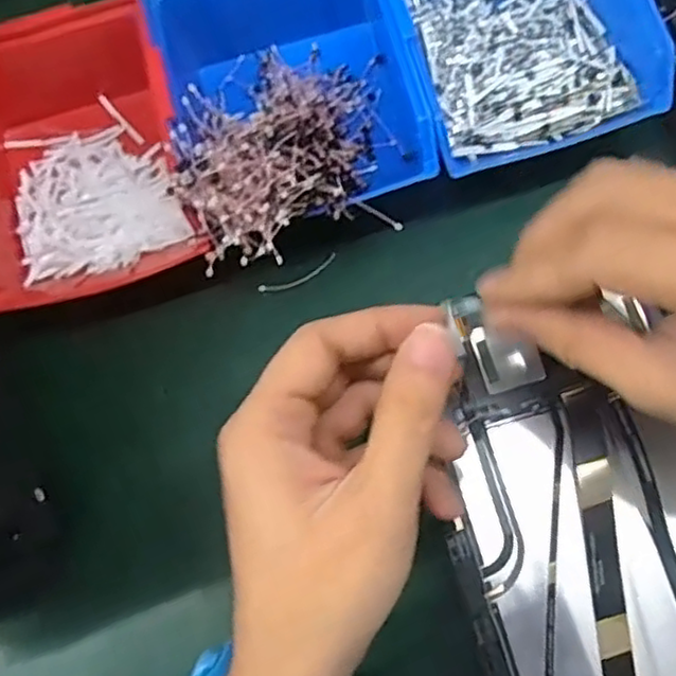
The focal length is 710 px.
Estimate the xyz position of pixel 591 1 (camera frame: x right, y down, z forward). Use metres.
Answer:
(0.146, -0.191, 0.395)

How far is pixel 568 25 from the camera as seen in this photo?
39.1 centimetres

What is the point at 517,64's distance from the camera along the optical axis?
394 mm

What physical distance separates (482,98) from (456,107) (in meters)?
0.016

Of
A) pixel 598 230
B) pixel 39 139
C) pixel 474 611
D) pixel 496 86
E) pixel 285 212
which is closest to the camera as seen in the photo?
pixel 598 230

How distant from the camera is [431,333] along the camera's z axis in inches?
9.05

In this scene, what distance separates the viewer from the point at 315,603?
0.219 m

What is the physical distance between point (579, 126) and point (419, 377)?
0.216 metres

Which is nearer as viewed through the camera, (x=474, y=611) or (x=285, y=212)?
(x=474, y=611)

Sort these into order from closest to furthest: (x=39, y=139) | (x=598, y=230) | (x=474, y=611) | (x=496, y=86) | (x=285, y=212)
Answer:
(x=598, y=230), (x=474, y=611), (x=285, y=212), (x=496, y=86), (x=39, y=139)

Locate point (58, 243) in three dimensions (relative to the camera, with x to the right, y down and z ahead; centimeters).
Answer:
(-14.9, -5.1, 41.3)

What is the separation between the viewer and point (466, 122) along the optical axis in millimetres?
392

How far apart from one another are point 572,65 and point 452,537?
0.865 ft

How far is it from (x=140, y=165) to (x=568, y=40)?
249mm

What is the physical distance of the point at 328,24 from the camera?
425 millimetres

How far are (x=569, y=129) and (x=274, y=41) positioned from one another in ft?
0.593

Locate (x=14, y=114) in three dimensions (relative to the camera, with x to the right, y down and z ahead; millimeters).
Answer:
(-185, -129, 448)

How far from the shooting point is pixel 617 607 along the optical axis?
27.9cm

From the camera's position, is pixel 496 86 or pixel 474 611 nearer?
pixel 474 611

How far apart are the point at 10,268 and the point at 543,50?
0.315 m

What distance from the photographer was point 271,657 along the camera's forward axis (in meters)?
0.224

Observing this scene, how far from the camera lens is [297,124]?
0.361m

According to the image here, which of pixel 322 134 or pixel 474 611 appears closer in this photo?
pixel 474 611
